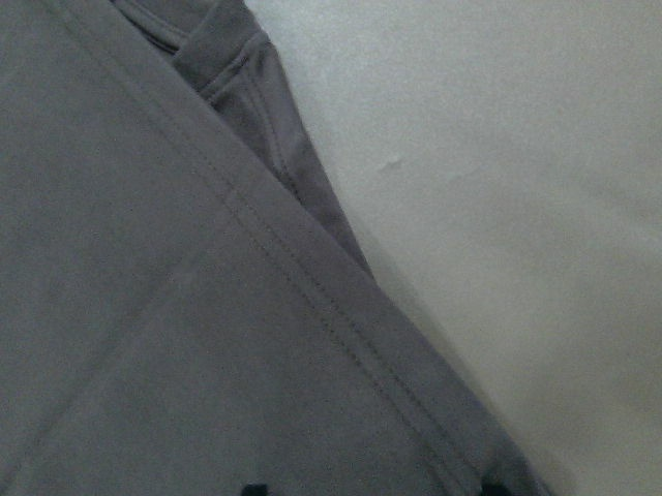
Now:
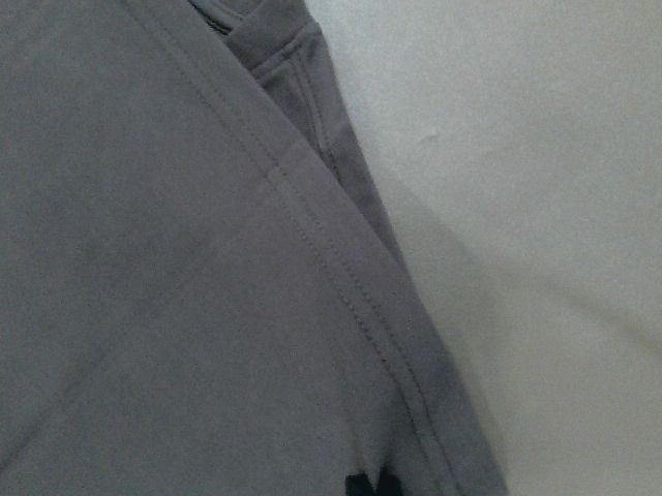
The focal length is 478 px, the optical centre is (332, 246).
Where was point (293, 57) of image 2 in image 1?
[242, 71]
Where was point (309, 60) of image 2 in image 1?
[259, 73]
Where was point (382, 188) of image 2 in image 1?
[344, 205]
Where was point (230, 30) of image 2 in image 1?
[176, 49]
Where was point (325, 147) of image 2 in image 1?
[280, 165]
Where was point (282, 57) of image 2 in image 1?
[232, 72]
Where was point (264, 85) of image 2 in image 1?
[214, 104]
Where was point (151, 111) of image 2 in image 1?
[105, 142]
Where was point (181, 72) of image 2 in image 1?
[132, 99]
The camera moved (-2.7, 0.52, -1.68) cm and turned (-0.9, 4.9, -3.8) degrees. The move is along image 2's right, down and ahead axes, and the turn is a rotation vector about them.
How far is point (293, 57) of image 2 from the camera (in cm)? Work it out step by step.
Match in image 1: (242, 71)
Lens distortion: small
Corrected for the turn = (242, 71) rotated by (0.9, -4.9, 3.8) degrees = (211, 52)
Disparity in x = 211 − 293 = -82 px
Pixels from centre = 211 − 332 = -121 px
Depth = (focal length × move right − pixels from centre × move ahead) ÷ disparity = (478 × (-2.7) − (-121) × (-1.68)) ÷ (-82) = (-1290.6 − 203.28) ÷ (-82) = -1493.88 ÷ (-82) = 18.2 cm
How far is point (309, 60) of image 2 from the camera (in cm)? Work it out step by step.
Match in image 1: (259, 73)
Lens distortion: small
Corrected for the turn = (259, 73) rotated by (0.9, -4.9, 3.8) degrees = (228, 56)
Disparity in x = 228 − 309 = -81 px
Pixels from centre = 228 − 332 = -104 px
Depth = (focal length × move right − pixels from centre × move ahead) ÷ disparity = (478 × (-2.7) − (-104) × (-1.68)) ÷ (-81) = (-1290.6 − 174.72) ÷ (-81) = -1465.32 ÷ (-81) = 18.1 cm
